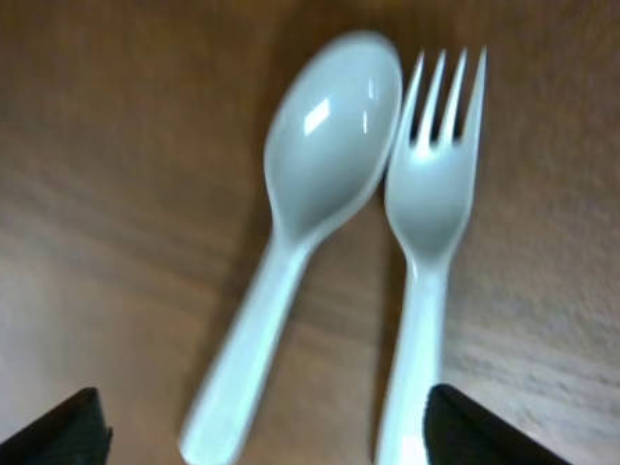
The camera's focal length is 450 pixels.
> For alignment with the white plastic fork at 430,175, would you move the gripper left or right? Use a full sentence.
With respect to the fingers, the white plastic fork at 430,175 is located on the right.
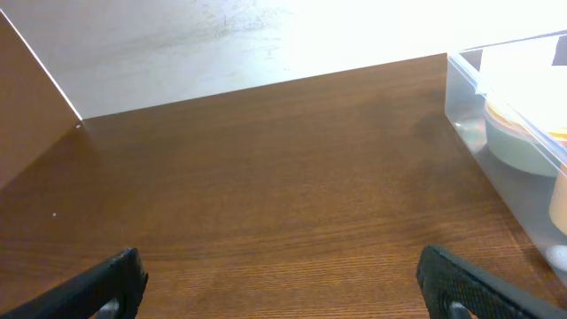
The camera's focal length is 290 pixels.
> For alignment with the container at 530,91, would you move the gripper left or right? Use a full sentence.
With respect to the fingers, the container at 530,91 is located on the right.
